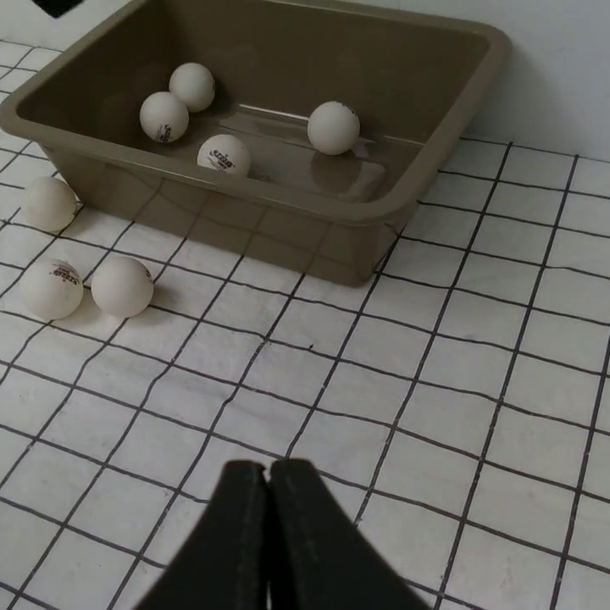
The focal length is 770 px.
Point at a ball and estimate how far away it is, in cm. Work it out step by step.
Pixel: (335, 121)
Endpoints: (307, 128), (359, 128)
Size in pixels = 359 − 307 = 52 px
Physical size ≈ 4.0 cm
Depth = focal length × physical size / size in pixels = 770 × 4.0 / 52 = 59.2 cm
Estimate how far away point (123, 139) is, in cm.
64.7
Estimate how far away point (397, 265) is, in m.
0.529
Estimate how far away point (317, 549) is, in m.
0.088
